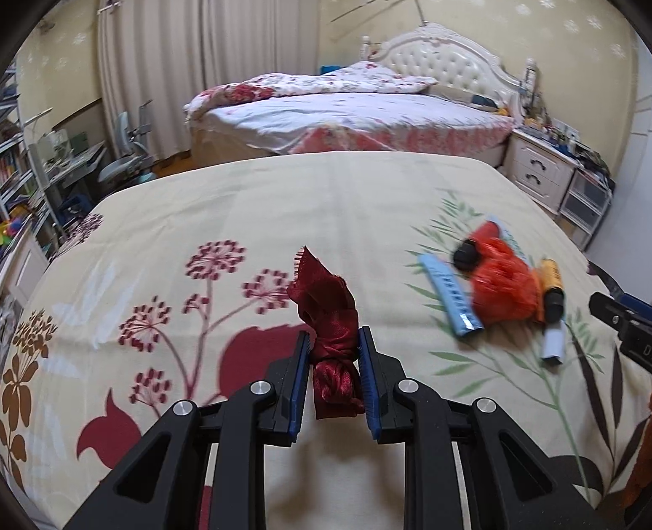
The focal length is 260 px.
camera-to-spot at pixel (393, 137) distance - 697mm
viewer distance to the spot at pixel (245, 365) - 146mm
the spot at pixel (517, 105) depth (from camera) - 1320mm
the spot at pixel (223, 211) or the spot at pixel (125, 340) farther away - The spot at pixel (223, 211)
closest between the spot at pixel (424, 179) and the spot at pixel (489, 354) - The spot at pixel (489, 354)
